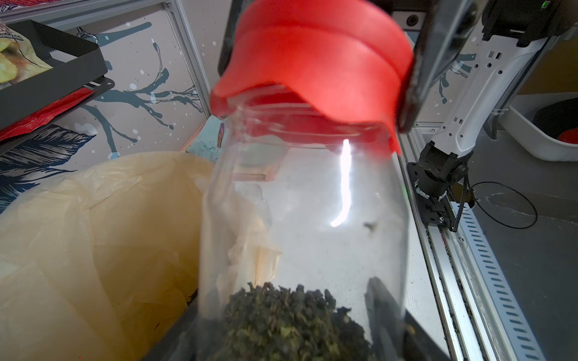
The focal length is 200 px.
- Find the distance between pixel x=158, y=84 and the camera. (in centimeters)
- 63 cm
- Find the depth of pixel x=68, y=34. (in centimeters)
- 32 cm
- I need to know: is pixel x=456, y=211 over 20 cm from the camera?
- yes
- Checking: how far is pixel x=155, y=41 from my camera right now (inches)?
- 24 in
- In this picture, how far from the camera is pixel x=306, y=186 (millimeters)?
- 72 mm
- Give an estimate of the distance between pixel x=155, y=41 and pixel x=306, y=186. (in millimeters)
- 765 mm
